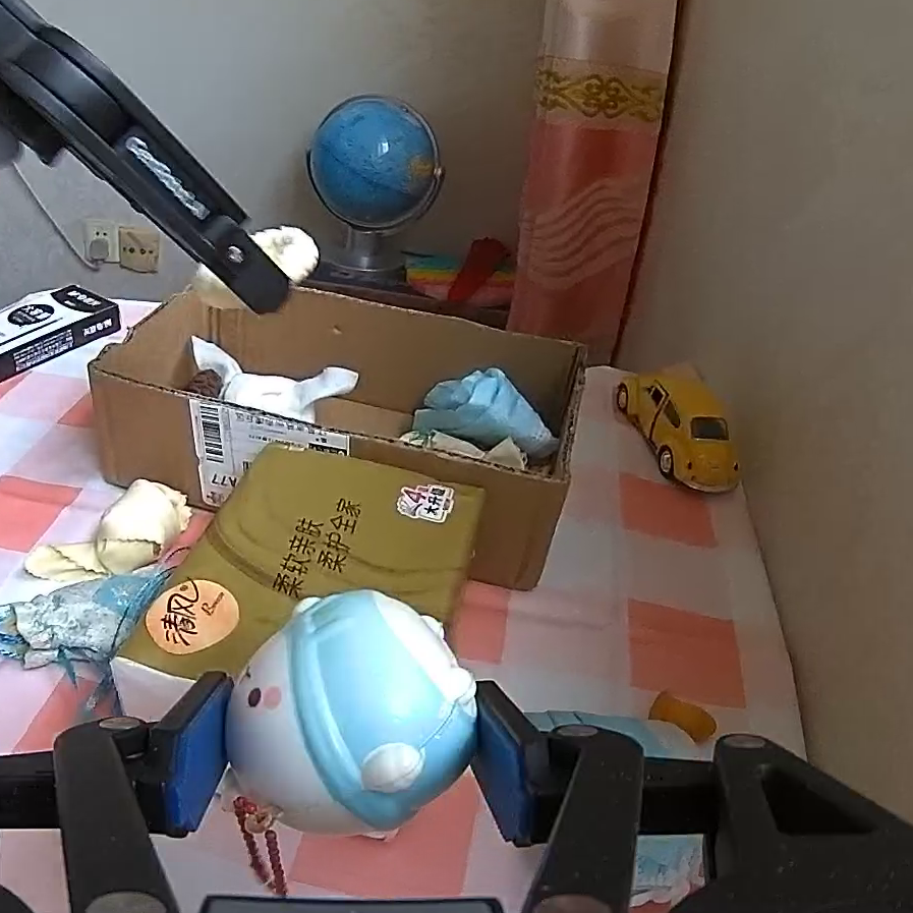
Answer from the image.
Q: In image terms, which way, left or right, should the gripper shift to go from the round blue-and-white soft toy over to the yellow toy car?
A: Right.
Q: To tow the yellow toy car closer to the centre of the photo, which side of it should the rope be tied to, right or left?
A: Left.
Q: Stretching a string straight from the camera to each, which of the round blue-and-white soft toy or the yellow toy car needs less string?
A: The round blue-and-white soft toy.
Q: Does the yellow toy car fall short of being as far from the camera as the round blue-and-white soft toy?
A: No.
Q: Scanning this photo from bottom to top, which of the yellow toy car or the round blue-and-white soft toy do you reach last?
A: The yellow toy car.
